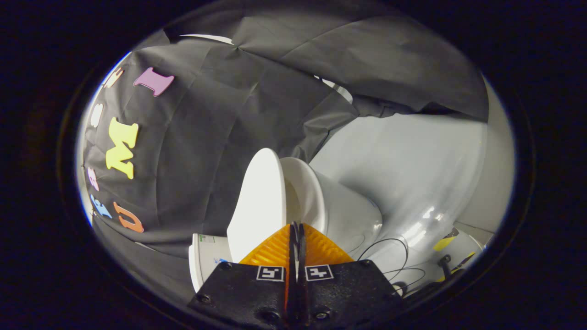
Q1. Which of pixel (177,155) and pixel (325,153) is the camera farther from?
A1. pixel (325,153)

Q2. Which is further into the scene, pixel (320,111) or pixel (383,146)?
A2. pixel (320,111)

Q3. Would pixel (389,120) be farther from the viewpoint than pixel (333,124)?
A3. no

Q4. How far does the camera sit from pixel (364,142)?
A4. 75.3 cm

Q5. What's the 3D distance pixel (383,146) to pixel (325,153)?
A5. 43.9 cm

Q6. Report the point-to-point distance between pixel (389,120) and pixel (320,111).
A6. 45.1 cm

